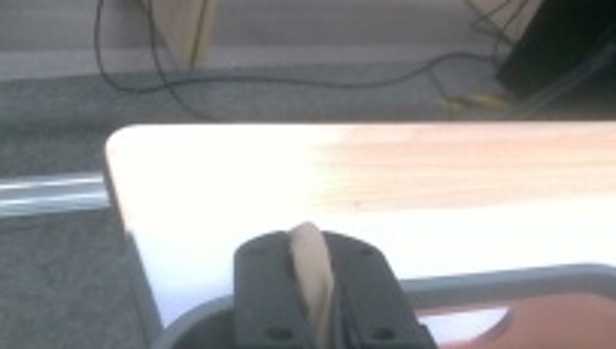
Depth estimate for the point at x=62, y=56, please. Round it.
1.5 m
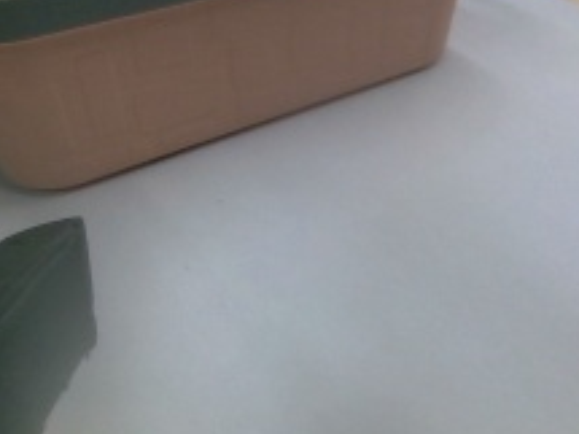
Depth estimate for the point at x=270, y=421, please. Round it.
0.2 m
